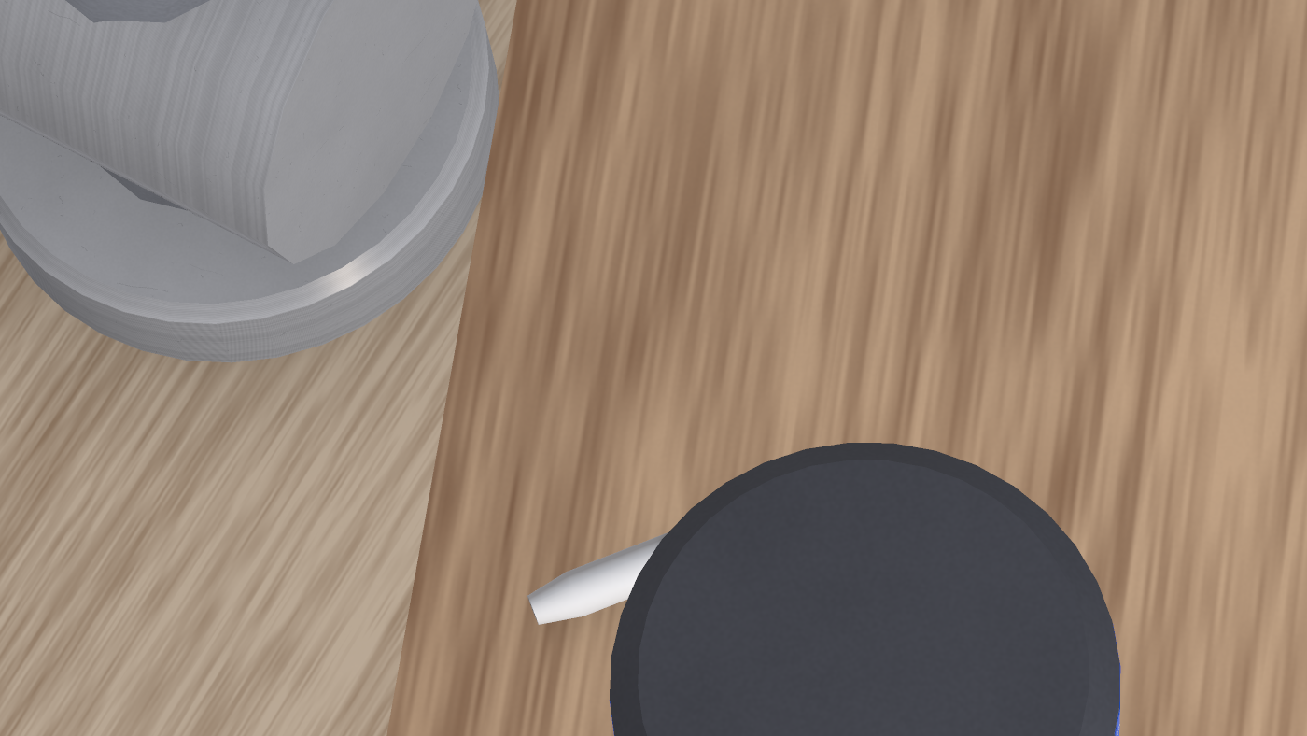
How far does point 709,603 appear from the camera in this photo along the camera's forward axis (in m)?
0.626

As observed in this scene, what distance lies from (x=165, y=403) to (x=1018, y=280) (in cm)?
55.9

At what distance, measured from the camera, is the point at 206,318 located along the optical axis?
4.168ft

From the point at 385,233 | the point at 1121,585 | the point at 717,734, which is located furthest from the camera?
the point at 385,233

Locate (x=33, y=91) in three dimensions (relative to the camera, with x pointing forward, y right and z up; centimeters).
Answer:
(121.3, -15.6, 6.9)

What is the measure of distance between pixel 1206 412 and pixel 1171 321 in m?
0.016

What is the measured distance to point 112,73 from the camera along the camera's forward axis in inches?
47.05

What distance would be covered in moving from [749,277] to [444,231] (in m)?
0.521

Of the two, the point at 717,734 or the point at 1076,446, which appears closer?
the point at 717,734

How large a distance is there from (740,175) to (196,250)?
0.510 metres

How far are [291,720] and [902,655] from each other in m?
0.654

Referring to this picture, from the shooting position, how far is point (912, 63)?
78.8 centimetres

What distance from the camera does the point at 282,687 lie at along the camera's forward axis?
1264mm

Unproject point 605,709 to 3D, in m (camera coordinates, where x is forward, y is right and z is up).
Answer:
(0.750, -0.007, -0.053)

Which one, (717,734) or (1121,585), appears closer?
(717,734)

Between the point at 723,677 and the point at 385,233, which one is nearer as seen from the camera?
the point at 723,677

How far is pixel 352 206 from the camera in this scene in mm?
1254

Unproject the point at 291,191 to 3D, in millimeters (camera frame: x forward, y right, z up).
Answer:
(1208, -90, 44)

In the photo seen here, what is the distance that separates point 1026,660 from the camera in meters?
0.620

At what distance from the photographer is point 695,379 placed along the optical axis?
770mm

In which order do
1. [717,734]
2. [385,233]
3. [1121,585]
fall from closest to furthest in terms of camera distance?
[717,734] < [1121,585] < [385,233]

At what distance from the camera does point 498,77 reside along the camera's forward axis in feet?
4.349

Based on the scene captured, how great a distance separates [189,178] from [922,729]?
614 millimetres
